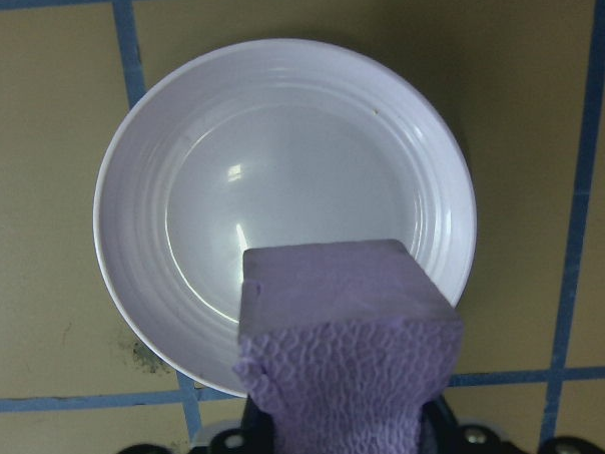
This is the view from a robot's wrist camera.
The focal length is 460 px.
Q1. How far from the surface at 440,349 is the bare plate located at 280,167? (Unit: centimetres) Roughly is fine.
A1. approximately 15cm

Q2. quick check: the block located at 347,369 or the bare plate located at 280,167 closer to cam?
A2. the block

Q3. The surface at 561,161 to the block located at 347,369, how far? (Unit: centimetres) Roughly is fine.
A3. approximately 20cm

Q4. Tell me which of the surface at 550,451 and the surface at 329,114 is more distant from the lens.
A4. the surface at 329,114

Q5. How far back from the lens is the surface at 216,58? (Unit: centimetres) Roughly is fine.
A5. approximately 21cm

